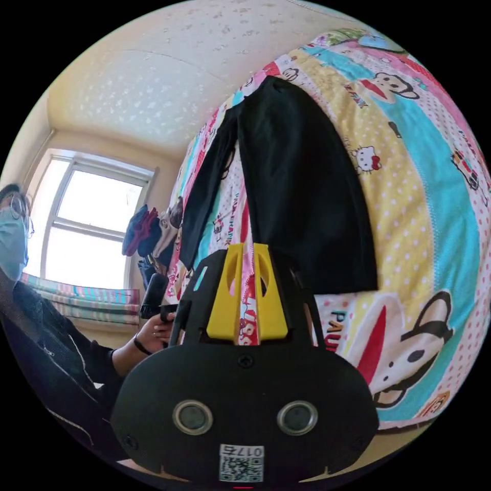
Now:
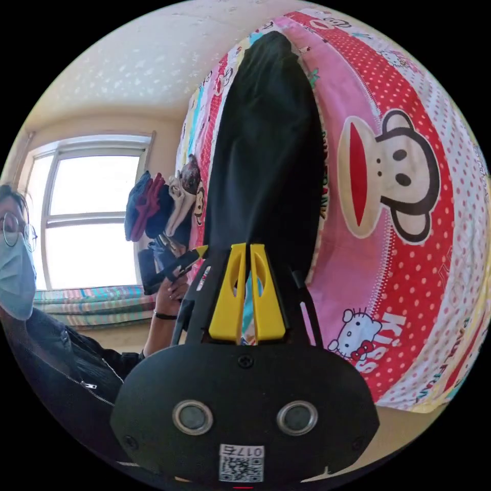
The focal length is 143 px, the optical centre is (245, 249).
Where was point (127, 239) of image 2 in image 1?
[123, 253]
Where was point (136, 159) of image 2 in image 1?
[140, 188]
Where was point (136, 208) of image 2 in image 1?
[133, 231]
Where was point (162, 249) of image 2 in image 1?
[148, 267]
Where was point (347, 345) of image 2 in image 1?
hidden
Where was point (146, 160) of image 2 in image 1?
[147, 192]
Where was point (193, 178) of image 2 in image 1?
[177, 216]
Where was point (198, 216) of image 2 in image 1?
[177, 244]
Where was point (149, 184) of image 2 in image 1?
[145, 215]
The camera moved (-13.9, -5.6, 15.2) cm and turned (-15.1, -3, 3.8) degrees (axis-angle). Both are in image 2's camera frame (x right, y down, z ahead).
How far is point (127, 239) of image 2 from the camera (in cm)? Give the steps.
In image 1: (123, 253)
Lens distortion: too large to triangulate
Estimated depth ≈ 48.9 cm
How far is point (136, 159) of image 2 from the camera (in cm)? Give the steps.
In image 1: (140, 188)
Lens distortion: too large to triangulate
Estimated depth ≈ 103.0 cm
